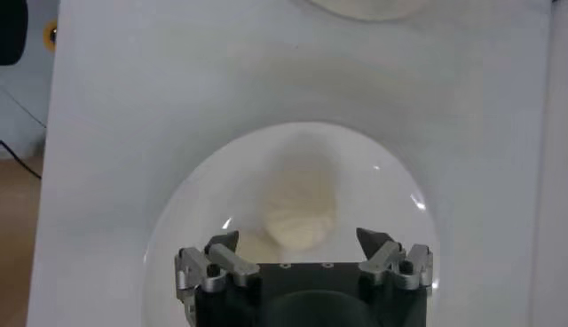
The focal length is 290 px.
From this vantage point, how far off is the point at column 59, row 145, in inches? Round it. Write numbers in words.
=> ten inches
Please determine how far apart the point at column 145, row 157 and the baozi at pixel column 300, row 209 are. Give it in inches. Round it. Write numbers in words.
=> six inches
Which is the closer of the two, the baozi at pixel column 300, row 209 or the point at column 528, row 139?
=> the baozi at pixel column 300, row 209
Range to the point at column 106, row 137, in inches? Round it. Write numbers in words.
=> ten inches
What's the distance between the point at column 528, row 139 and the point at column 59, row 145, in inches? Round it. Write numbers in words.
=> twenty-two inches
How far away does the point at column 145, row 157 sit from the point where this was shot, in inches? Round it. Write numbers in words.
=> eleven inches
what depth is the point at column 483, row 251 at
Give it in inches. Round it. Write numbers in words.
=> fifteen inches
